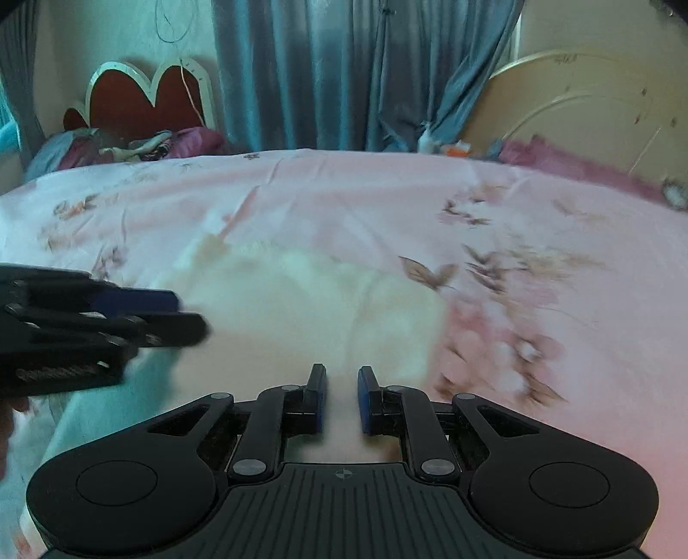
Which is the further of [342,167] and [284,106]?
[284,106]

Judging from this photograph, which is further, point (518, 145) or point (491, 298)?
point (518, 145)

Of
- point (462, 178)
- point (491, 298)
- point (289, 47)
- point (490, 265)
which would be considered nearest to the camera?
point (491, 298)

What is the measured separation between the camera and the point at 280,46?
1.085m

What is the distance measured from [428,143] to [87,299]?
1.357 meters

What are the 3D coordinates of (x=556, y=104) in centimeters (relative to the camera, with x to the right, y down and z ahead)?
(96.1, -87.3, 101.2)

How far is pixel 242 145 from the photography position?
1.481 metres

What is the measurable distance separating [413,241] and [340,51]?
1.289 metres

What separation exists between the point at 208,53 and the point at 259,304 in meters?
1.710

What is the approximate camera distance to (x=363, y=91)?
1.191 meters

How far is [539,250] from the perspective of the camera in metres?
0.268

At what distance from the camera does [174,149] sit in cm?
133.0

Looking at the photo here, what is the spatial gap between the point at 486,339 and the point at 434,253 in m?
0.096

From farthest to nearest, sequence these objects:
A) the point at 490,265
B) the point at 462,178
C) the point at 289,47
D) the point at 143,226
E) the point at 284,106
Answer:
the point at 284,106, the point at 289,47, the point at 462,178, the point at 143,226, the point at 490,265

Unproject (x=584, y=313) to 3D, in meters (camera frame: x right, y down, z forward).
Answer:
(0.201, 0.014, 0.213)

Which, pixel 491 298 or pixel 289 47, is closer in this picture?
pixel 491 298

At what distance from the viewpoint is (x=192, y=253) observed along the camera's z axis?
21.0 centimetres

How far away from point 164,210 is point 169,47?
1641 mm

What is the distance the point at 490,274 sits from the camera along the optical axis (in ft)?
0.820

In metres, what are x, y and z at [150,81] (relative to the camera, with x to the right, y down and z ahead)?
(-1.100, -1.226, 1.255)

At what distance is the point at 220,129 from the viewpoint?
57.44 inches

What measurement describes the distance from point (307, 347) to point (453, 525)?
0.400 feet

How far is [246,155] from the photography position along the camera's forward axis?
432 mm
